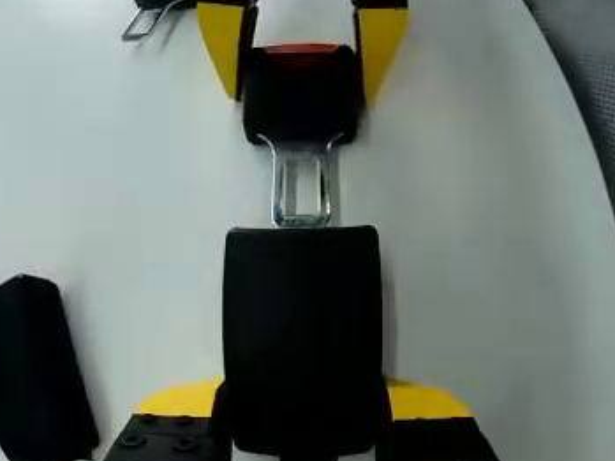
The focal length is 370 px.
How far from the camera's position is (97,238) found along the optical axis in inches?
5.61

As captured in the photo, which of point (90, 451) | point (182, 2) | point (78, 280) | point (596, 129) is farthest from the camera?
point (182, 2)

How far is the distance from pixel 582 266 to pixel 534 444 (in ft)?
0.26

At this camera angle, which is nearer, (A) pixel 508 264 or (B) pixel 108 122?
(A) pixel 508 264

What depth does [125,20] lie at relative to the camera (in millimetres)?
190

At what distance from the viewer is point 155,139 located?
0.16 meters

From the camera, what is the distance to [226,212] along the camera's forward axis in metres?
0.14

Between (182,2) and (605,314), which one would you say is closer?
(605,314)

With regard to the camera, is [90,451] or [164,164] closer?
[90,451]

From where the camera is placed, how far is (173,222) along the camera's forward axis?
14.4cm

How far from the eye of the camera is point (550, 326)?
0.13 meters

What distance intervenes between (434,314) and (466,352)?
0.065 ft

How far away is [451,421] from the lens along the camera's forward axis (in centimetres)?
8.0

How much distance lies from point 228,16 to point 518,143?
0.14 meters

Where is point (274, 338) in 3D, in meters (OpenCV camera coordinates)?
(-0.009, 0.029, 0.097)

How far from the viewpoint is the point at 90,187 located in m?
0.15

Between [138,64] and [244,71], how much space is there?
0.07 m

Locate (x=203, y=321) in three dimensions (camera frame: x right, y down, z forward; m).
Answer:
(-0.038, 0.034, 0.131)

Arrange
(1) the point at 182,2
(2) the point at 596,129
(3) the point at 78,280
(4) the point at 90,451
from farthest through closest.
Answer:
(1) the point at 182,2 → (2) the point at 596,129 → (3) the point at 78,280 → (4) the point at 90,451

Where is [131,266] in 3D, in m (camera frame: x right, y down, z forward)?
(-0.070, 0.015, 0.138)

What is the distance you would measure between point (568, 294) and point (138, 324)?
17.6 cm

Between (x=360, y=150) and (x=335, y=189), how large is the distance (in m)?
0.02

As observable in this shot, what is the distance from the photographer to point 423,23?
0.18 m
